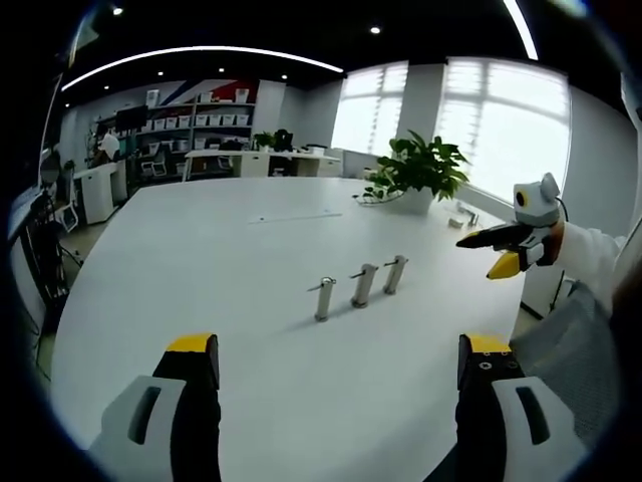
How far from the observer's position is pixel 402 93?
2.659m

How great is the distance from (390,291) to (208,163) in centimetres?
522.2

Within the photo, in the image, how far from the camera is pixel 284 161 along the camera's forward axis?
13.335 ft

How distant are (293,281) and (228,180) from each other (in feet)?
2.644

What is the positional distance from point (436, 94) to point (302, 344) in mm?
3223

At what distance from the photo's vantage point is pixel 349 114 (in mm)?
3747

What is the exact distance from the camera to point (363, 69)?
3223mm

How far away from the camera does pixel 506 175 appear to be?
1.693 metres

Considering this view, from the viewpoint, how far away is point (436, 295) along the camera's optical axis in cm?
35.5

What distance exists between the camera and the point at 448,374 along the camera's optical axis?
20.2 centimetres

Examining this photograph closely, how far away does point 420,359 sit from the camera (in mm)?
223

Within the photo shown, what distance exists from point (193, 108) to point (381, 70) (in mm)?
4409

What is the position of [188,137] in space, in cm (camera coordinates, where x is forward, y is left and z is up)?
(383.1, 363.7, 263.1)

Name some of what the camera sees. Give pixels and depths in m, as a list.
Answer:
- potted plant (419, 173): 0.797 m

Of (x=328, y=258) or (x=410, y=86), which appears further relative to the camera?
(x=410, y=86)

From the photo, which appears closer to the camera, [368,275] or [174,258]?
[368,275]

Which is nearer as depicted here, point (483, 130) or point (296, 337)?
point (296, 337)

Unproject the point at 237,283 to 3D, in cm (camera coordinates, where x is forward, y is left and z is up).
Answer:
(29.9, 15.1, -6.2)
